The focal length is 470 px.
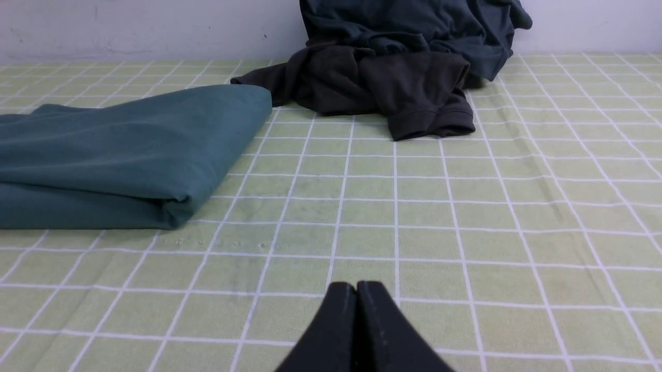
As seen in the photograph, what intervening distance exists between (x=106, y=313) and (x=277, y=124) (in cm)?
29.8

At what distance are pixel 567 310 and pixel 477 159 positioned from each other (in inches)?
7.77

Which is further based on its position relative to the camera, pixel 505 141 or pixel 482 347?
pixel 505 141

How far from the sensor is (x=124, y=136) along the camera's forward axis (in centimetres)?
43.2

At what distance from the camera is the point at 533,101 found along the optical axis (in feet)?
1.906

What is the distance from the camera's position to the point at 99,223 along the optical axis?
0.387 metres

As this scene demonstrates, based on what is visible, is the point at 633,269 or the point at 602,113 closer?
the point at 633,269

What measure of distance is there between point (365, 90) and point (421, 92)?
0.066 metres

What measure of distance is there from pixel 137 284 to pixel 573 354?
290 mm

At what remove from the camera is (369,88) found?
1.762ft

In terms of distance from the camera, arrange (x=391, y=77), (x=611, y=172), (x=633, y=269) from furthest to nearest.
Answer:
(x=391, y=77), (x=611, y=172), (x=633, y=269)

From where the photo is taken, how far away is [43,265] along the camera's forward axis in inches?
14.16

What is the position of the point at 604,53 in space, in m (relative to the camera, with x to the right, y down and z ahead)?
(0.403, -0.215, 0.720)

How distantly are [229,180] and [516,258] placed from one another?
26.7cm

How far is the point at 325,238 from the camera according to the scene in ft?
1.227

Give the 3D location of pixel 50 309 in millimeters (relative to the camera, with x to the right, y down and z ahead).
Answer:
(-198, 78, 321)

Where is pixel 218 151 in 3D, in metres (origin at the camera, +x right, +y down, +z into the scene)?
(-0.113, -0.040, 0.432)

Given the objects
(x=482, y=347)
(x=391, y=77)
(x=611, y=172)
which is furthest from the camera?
(x=391, y=77)

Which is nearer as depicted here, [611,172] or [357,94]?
[611,172]

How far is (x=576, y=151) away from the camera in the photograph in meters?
0.476

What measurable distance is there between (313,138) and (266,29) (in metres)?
0.303

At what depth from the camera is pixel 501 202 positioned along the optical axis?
0.408m

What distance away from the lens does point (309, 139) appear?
1.701ft
